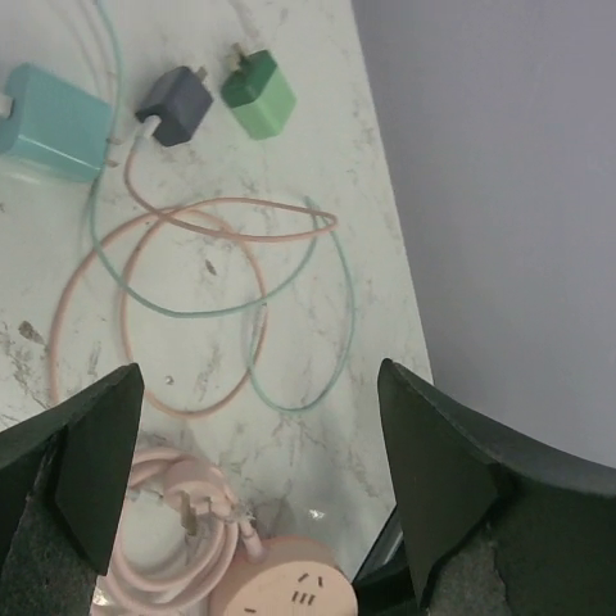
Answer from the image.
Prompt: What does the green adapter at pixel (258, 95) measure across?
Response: About 4.3 centimeters.

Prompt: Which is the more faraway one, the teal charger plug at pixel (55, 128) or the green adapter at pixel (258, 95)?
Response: The green adapter.

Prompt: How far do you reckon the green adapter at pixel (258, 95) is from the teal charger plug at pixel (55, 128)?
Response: About 15.2 centimeters.

